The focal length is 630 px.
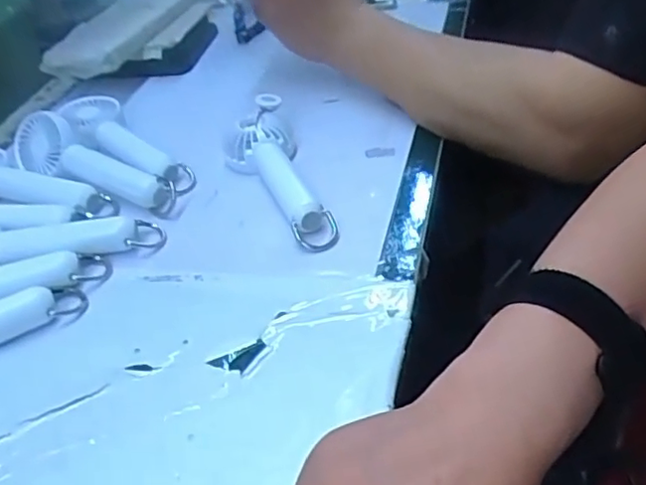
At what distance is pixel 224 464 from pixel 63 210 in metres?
0.252

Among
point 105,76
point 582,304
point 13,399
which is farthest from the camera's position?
point 105,76

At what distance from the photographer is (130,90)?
2.110 feet

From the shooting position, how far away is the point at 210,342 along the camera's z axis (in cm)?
36.9

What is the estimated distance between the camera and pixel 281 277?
40.4cm

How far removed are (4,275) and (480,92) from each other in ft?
1.166

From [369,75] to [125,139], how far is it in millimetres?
215

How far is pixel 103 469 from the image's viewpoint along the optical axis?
0.312 meters

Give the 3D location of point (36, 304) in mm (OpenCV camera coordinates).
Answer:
(-179, 39, 392)

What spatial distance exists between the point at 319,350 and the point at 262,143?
0.197 meters

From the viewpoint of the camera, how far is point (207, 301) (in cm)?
39.8

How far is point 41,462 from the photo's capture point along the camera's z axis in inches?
12.68

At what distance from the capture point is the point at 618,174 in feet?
1.068

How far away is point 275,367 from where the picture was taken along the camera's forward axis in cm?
35.0

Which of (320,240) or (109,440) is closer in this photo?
(109,440)

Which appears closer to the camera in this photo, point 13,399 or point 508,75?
point 13,399

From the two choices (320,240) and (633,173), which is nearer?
(633,173)

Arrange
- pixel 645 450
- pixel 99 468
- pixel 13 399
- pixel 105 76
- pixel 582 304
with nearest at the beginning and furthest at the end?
pixel 582 304 < pixel 99 468 < pixel 13 399 < pixel 645 450 < pixel 105 76

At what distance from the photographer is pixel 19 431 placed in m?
0.341

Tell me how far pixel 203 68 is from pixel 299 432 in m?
0.442

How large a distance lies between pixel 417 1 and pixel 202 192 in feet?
1.276

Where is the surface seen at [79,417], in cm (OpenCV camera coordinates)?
(-13.3, 9.5, 34.1)

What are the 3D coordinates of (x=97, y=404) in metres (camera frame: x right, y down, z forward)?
(-0.125, 0.089, 0.347)
